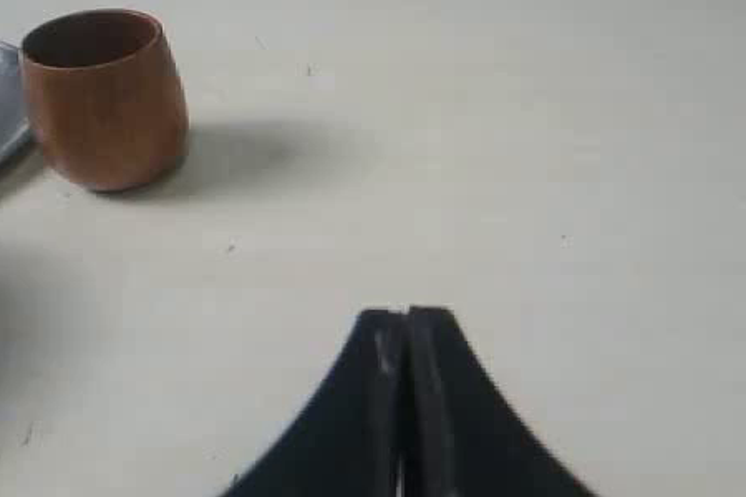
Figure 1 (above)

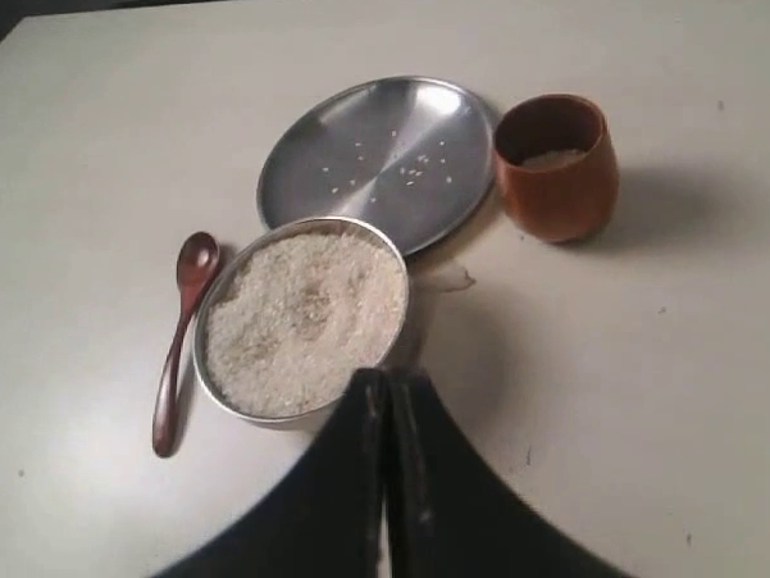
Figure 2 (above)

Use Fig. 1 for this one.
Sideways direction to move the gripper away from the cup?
right
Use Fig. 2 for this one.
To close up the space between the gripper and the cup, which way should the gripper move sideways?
right
